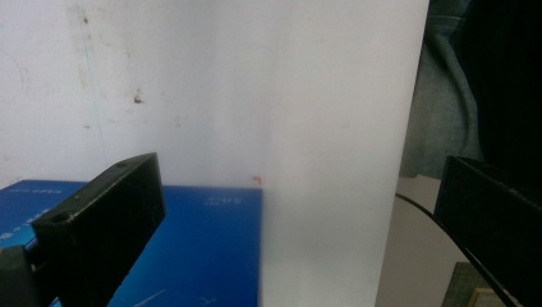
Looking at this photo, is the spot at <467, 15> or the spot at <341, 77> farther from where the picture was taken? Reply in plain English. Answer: The spot at <467, 15> is more distant.
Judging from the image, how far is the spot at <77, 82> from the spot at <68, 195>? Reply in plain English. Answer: 4.1 inches
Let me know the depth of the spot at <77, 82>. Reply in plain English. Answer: Somewhere near 9.9 inches.
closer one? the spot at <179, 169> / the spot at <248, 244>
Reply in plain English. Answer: The spot at <248, 244> is closest.
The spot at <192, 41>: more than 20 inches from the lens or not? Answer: no
